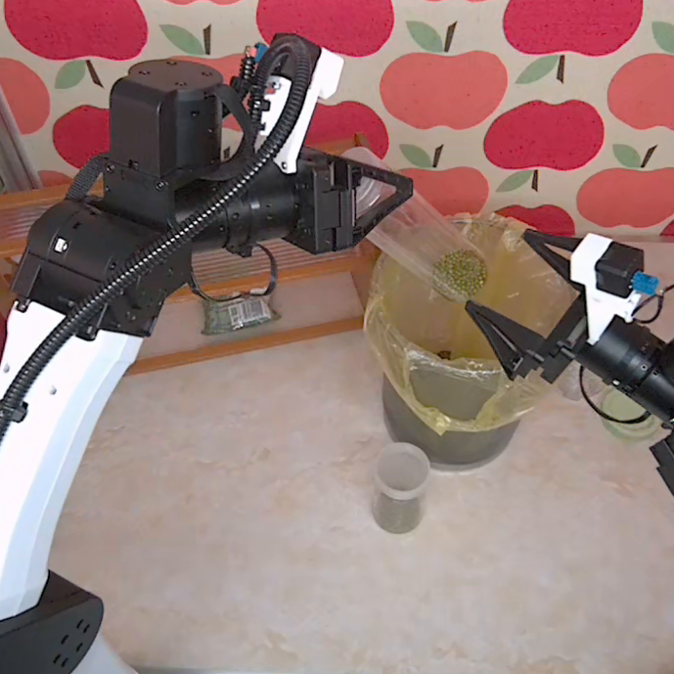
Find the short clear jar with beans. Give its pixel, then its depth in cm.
(401, 489), 82.2 cm
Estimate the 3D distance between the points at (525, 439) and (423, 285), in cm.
27.2
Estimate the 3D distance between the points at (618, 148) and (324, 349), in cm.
56.6
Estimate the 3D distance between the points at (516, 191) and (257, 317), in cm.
48.6
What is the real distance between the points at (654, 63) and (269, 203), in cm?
76.8
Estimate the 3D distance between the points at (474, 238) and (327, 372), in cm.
31.9
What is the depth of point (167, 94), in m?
0.410
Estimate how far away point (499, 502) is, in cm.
93.9
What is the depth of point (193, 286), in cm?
51.1
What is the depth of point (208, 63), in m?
1.021
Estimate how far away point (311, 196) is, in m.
0.497
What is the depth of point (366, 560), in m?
0.886
